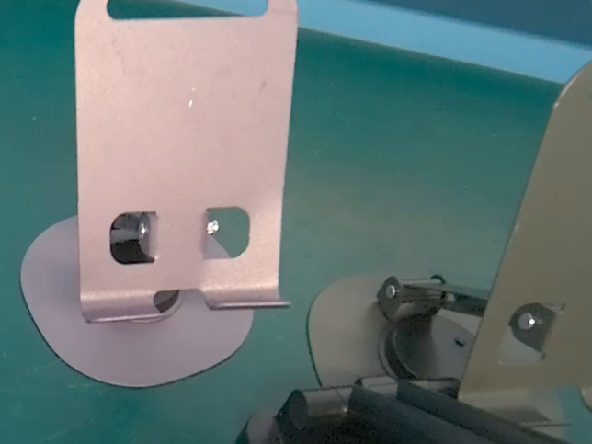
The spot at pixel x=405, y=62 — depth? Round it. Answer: That's 41 cm.
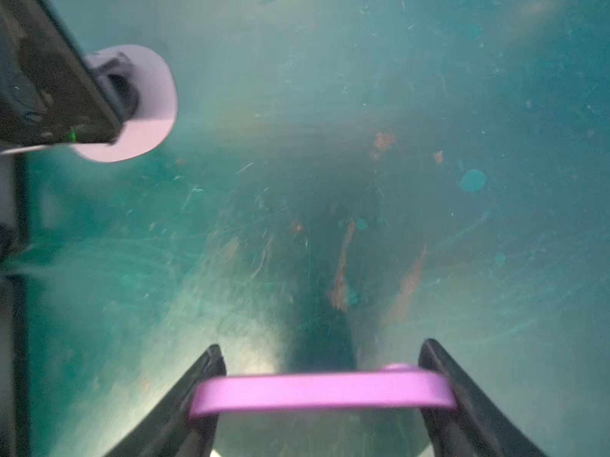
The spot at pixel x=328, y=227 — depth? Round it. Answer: That's 18 cm.
